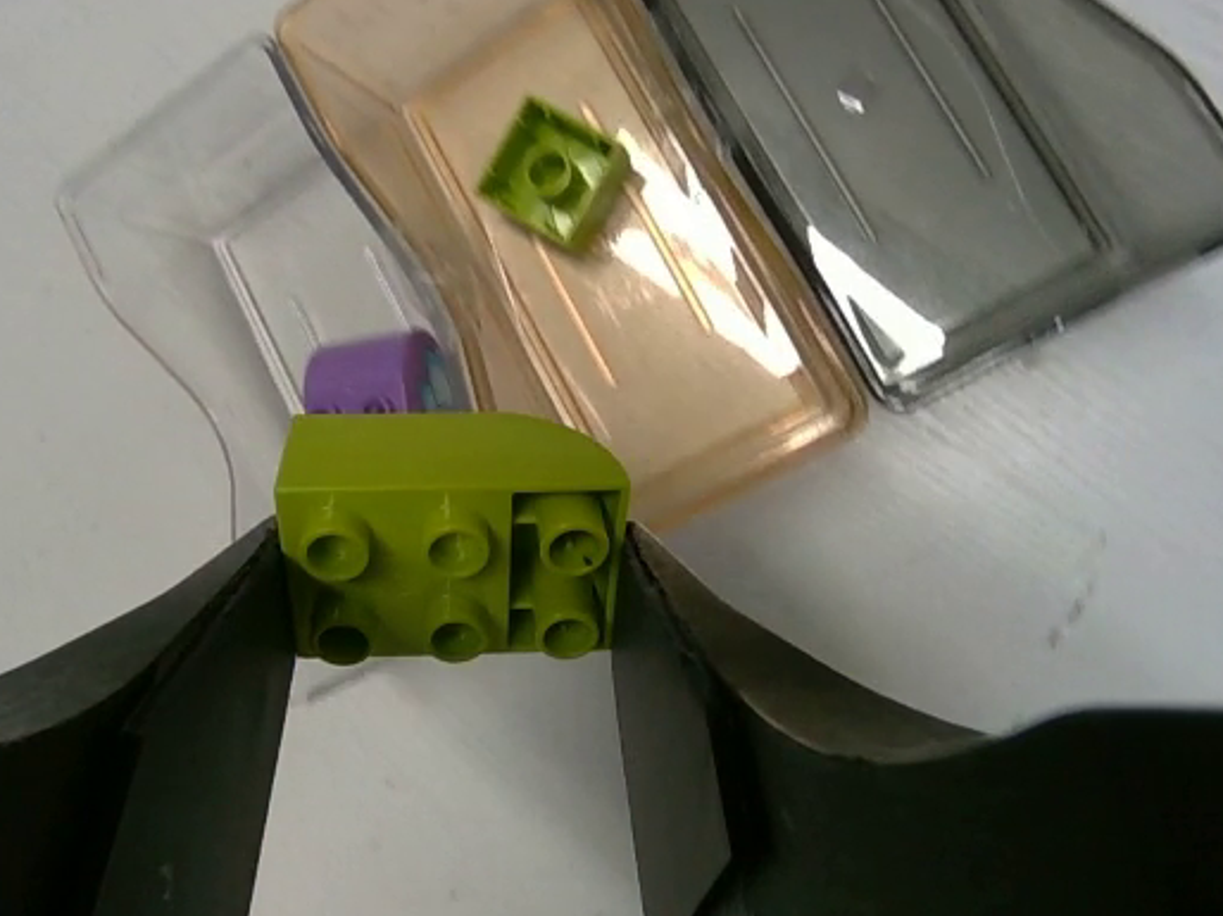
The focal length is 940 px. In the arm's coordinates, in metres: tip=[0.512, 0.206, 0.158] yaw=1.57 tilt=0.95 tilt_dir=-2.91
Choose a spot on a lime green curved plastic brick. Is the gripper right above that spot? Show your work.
Lime green curved plastic brick: pixel (453, 536)
Where the gripper would land: (458, 541)
Gap right in the image ≈ 0.006 m
Gap up in the image ≈ 0.002 m
Image right, in the arm's axes = (cos(yaw), sin(yaw)) = (cos(1.57), sin(1.57)) = (0.001, 1.000)
Image up, in the arm's axes = (-sin(yaw), cos(yaw)) = (-1.000, 0.001)
Move = gap right × image right + gap up × image up = 0.006 × (0.001, 1.000) + 0.002 × (-1.000, 0.001) = (-0.002, 0.006) m
Goal = tip + move = (0.512, 0.206) + (-0.002, 0.006) = (0.510, 0.212) m
Length of the move = √((-0.002)² + 0.006²) = 0.006 m
Lined up (within 0.02 m)? 0.006 < 0.02, so yes
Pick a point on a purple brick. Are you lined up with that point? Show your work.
Purple brick: pixel (384, 374)
Where the gripper would land: (458, 541)
Gap right in the image ≈ -0.058 m
Gap up in the image ≈ 0.037 m
Image right, in the arm's axes = (cos(yaw), sin(yaw)) = (cos(1.57), sin(1.57)) = (0.001, 1.000)
Image up, in the arm's axes = (-sin(yaw), cos(yaw)) = (-1.000, 0.001)
Move = gap right × image right + gap up × image up = -0.058 × (0.001, 1.000) + 0.037 × (-1.000, 0.001) = (-0.037, -0.058) m
Goal = tip + move = (0.512, 0.206) + (-0.037, -0.058) = (0.475, 0.148) m
Length of the move = √((-0.037)² + (-0.058)²) = 0.069 m
Lined up (within 0.02 m)? 0.069 ≥ 0.02, so no
